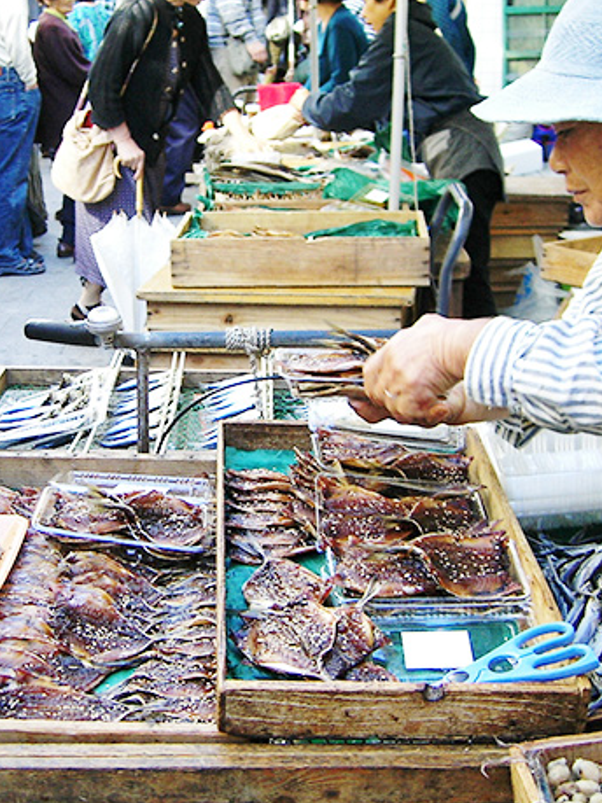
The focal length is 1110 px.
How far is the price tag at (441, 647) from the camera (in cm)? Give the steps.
Opposite edges: (403, 652), (472, 649)
Physical span across the view ≈ 14.3 cm
Span in the image = sqrt((472 - 403)^2 + (652 - 649)^2) = 69 px
Depth = focal length * physical span / span in the image = 1110 * 14.3 / 69 = 230.0 cm
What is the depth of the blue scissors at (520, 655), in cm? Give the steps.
Opposite edges: (442, 682), (599, 655)
Physical span across the view ≈ 29.3 cm
Span in the image = sqrt((599 - 442)^2 + (682 - 655)^2) = 159 px
Depth = focal length * physical span / span in the image = 1110 * 29.3 / 159 = 204.5 cm
